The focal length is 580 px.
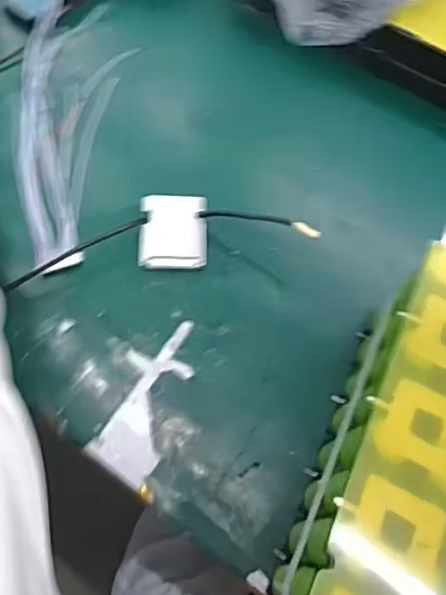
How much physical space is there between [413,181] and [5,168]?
493mm

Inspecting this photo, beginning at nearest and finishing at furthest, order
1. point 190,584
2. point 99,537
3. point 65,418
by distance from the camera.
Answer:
point 65,418, point 190,584, point 99,537

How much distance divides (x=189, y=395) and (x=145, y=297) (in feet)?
0.333

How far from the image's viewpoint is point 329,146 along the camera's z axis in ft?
2.585

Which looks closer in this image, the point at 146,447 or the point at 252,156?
the point at 146,447

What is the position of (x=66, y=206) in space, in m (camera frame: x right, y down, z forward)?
(-0.163, -0.095, 0.582)

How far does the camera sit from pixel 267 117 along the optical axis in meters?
0.809

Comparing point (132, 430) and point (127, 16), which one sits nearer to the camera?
point (132, 430)

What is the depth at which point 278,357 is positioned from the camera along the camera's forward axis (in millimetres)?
554

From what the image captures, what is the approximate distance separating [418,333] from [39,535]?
285 mm

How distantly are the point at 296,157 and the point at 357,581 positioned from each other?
58.5 centimetres

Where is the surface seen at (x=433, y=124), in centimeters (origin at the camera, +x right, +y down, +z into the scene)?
(25.0, -20.6, 68.8)

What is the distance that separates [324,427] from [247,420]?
0.221 ft

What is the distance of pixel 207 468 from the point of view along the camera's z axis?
0.514m

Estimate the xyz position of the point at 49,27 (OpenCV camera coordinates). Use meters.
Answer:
(-0.208, -0.326, 0.649)

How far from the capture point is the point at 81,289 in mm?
553

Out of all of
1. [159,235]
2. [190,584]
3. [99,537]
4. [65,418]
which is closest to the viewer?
[65,418]

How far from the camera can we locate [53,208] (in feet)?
1.906

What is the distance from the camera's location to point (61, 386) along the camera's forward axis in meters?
0.518

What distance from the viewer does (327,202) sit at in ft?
2.689

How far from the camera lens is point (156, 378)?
1.763ft

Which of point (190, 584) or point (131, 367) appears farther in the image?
point (190, 584)

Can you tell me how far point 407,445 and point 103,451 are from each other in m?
0.250
